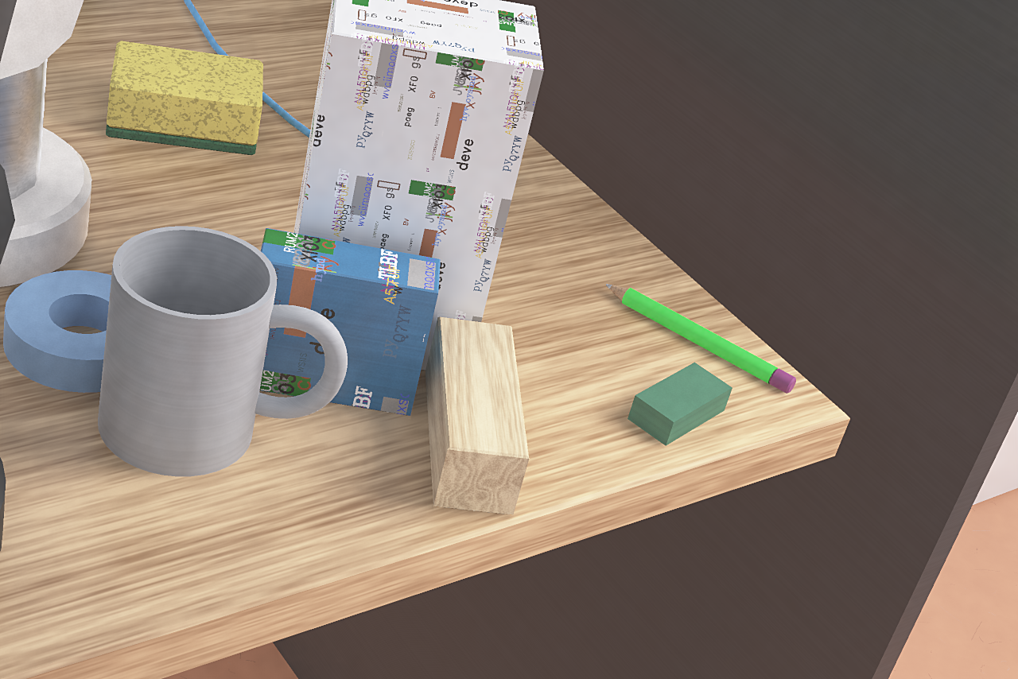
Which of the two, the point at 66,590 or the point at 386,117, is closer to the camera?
the point at 66,590

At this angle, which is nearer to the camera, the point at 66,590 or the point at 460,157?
the point at 66,590

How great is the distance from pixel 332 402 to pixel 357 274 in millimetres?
74

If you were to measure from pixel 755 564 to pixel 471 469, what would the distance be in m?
0.468

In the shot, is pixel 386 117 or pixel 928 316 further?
pixel 928 316

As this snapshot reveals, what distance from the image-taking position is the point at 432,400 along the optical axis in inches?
32.60

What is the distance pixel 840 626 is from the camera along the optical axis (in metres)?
1.133

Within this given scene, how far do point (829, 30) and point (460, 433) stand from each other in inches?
16.23

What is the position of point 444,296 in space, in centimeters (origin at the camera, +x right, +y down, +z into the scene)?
(-3.1, -2.1, 84.0)

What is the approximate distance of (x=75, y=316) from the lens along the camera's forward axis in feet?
2.732

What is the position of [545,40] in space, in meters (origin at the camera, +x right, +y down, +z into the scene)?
(0.027, -0.220, 1.265)

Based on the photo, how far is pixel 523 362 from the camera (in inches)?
35.03

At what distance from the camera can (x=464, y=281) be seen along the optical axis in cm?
83.5

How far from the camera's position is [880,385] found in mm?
1062

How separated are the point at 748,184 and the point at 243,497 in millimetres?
483

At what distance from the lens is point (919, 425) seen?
1043 millimetres

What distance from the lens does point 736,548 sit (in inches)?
47.31
